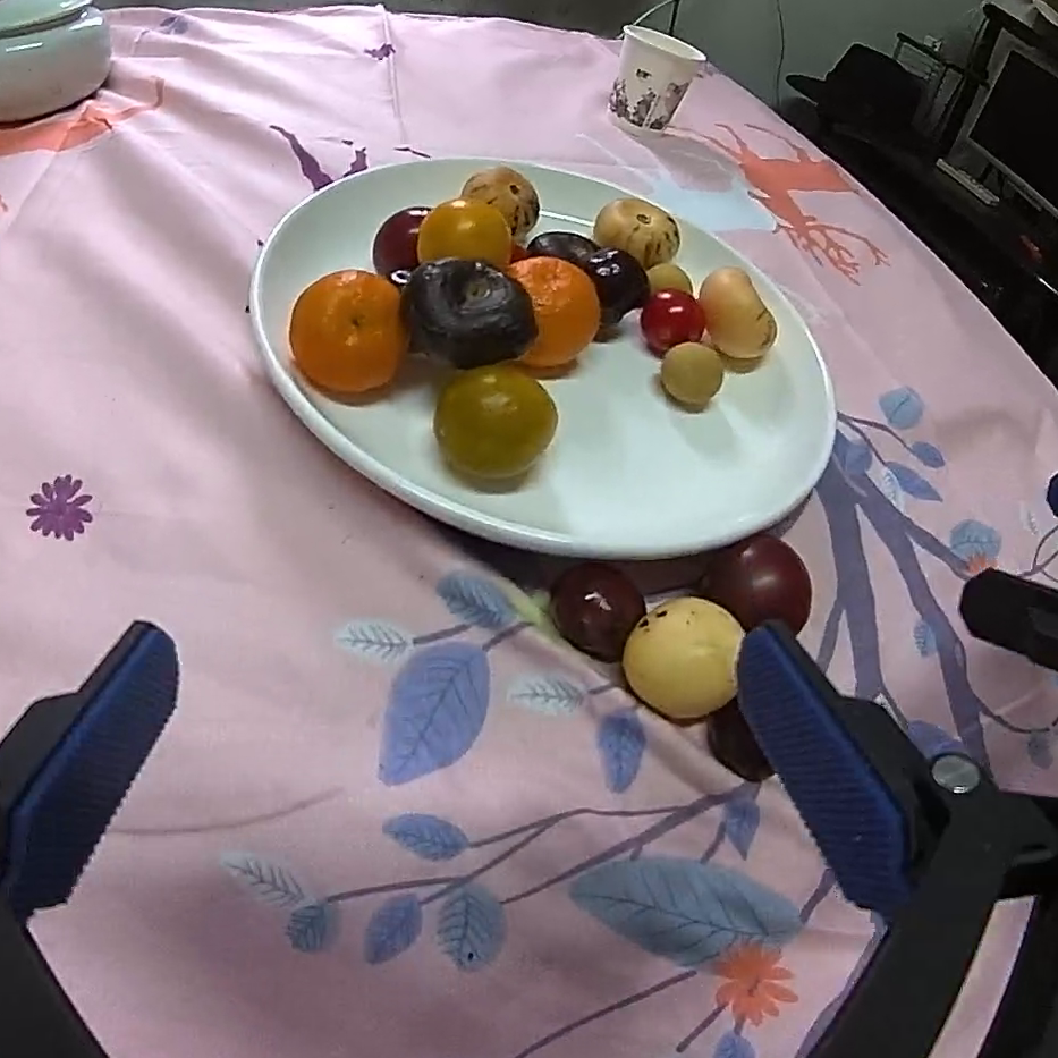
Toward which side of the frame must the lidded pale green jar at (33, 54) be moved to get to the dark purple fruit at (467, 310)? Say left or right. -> right
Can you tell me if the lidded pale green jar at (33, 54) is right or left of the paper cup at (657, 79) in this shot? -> left
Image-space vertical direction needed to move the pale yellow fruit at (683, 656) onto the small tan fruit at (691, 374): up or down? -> up
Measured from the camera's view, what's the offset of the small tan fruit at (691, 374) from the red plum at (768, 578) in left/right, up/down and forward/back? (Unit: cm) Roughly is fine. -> left 0cm; up 7cm; forward 8cm
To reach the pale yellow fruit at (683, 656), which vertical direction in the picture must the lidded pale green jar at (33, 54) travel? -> down
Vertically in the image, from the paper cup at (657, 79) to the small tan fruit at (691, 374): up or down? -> down
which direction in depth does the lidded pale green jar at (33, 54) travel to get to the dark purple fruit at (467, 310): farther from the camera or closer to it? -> closer
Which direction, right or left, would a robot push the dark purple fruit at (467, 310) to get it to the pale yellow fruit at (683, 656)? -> right
